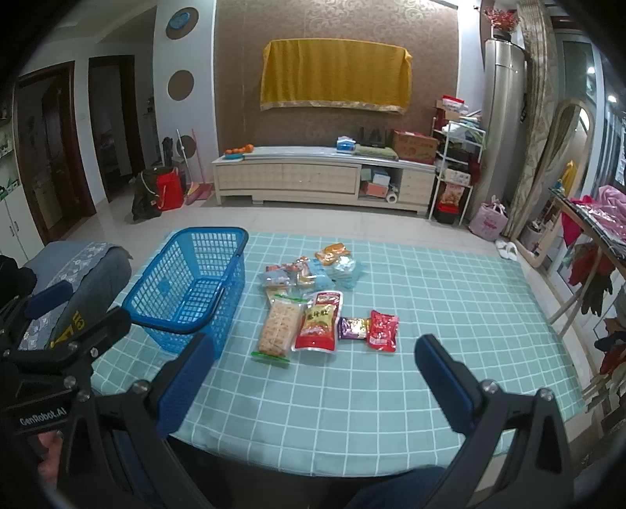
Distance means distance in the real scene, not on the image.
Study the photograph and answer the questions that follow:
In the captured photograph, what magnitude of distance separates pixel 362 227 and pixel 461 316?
1.189m

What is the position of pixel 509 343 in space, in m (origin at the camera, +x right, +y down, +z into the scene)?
(0.440, 0.174, 0.389)

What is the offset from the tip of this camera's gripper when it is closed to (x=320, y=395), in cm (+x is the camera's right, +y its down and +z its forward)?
(0.7, 16.5, 20.7)

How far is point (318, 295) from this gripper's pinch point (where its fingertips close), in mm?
346

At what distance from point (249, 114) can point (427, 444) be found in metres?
2.231

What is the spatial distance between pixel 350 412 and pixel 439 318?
0.920 feet

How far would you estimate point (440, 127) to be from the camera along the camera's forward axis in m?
1.445

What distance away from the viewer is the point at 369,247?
0.649 m

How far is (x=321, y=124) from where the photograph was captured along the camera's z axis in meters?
1.711

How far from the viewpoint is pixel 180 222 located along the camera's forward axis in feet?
5.362

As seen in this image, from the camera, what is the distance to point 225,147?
6.185 feet

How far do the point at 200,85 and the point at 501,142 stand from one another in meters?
2.473

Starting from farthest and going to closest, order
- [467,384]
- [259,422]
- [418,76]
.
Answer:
[418,76] → [259,422] → [467,384]

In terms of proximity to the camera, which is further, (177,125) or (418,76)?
(177,125)

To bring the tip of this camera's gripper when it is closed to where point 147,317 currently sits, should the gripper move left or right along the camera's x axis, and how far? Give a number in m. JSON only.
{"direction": "left", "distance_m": 0.246}

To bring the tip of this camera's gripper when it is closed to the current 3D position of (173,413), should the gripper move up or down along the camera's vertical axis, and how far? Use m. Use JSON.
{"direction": "down", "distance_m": 0.023}

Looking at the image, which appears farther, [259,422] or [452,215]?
[452,215]

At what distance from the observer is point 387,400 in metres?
0.326

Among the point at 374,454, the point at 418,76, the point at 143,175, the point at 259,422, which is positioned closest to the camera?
the point at 374,454

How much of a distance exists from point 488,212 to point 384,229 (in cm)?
87.0

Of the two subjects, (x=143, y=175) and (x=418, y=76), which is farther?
(x=143, y=175)

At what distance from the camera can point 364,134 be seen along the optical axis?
170.7cm

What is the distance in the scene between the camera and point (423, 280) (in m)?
0.549

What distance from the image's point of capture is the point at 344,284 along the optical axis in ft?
1.742

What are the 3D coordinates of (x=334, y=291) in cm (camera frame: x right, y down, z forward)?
(3.9, 5.1, 48.4)

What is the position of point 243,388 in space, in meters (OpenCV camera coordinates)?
(-0.115, 0.196, 0.338)

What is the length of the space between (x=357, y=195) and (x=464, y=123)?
101.7 cm
